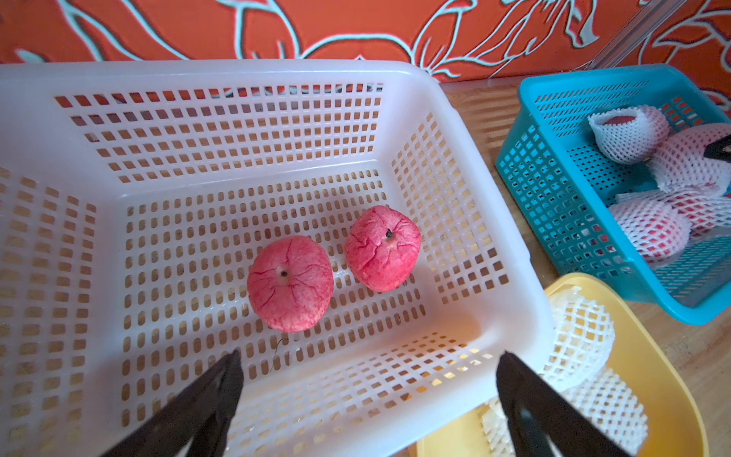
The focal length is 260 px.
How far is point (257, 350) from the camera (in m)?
0.218
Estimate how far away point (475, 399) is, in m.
0.147
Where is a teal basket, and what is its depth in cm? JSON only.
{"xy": [564, 183], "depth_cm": 27.1}
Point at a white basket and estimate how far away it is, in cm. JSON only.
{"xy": [186, 162], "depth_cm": 24.2}
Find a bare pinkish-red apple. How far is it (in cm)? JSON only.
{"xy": [290, 284], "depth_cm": 18.5}
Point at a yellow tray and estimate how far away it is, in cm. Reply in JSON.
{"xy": [661, 389], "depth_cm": 23.4}
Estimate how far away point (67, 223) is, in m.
0.198
